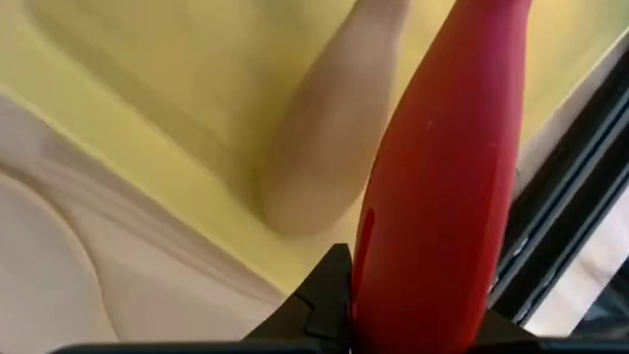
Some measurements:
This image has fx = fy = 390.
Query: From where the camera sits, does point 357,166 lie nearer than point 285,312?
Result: Nope
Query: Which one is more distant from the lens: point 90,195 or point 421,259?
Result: point 90,195
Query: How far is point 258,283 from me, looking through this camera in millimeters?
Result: 229
